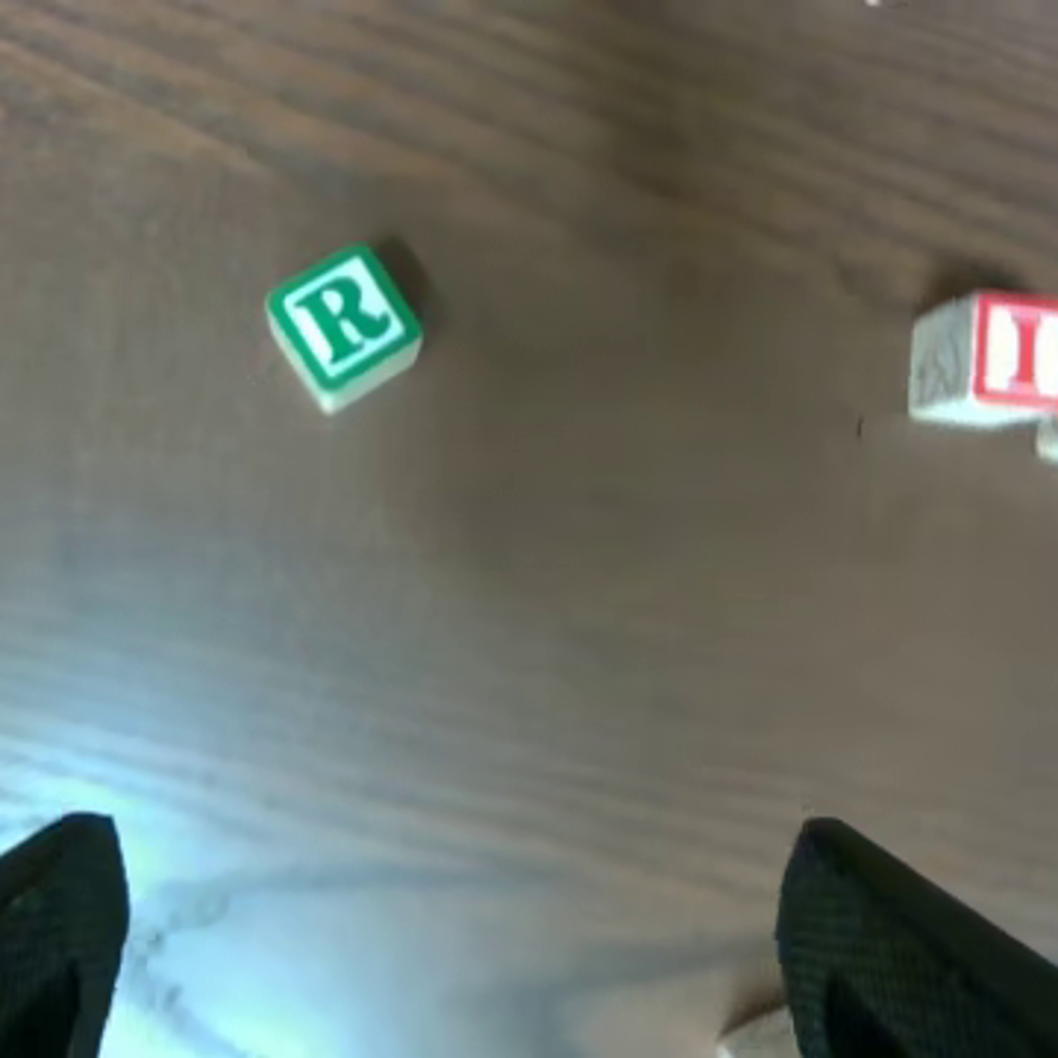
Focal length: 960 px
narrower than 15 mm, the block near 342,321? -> No
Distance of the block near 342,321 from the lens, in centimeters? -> 23.5 cm
